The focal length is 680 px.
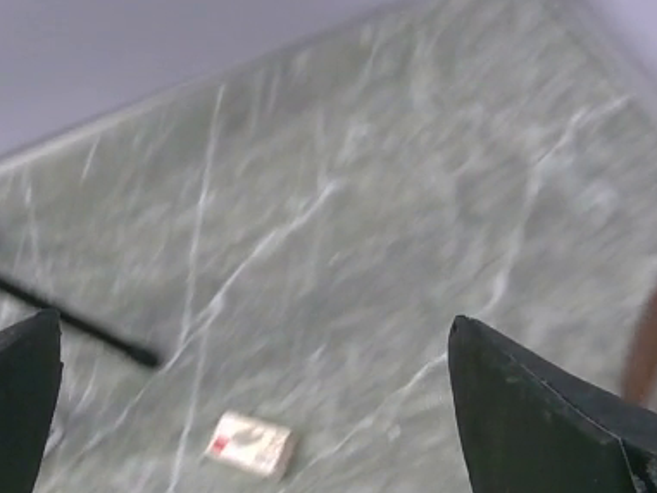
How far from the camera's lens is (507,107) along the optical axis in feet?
1.94

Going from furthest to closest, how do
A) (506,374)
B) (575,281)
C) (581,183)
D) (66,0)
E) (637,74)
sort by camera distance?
(66,0) → (637,74) → (581,183) → (575,281) → (506,374)

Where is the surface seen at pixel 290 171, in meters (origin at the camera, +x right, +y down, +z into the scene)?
(-0.035, -0.068, 0.619)

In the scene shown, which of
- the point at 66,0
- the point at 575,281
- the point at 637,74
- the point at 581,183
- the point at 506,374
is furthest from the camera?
the point at 66,0

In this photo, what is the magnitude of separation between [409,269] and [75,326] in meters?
0.26

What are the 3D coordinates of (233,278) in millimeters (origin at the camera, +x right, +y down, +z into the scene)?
(-80, 27, 565)

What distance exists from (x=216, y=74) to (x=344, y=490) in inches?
18.53

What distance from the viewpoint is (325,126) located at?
2.102ft

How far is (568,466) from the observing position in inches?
3.53

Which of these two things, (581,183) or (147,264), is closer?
(581,183)

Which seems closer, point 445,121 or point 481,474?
point 481,474

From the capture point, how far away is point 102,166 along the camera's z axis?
2.287ft

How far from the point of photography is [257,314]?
538 mm

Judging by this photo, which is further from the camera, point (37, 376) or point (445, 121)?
point (445, 121)

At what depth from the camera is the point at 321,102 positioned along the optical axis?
26.02 inches

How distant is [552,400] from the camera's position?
9.7cm

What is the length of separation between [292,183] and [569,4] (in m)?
0.31

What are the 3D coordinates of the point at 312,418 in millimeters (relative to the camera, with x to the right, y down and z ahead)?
(-11, 120, 475)

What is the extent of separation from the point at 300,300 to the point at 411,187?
134mm

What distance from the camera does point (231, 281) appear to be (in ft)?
1.85

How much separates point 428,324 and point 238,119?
0.31 meters

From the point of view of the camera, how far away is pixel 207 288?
567mm

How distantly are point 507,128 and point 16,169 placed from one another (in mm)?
524
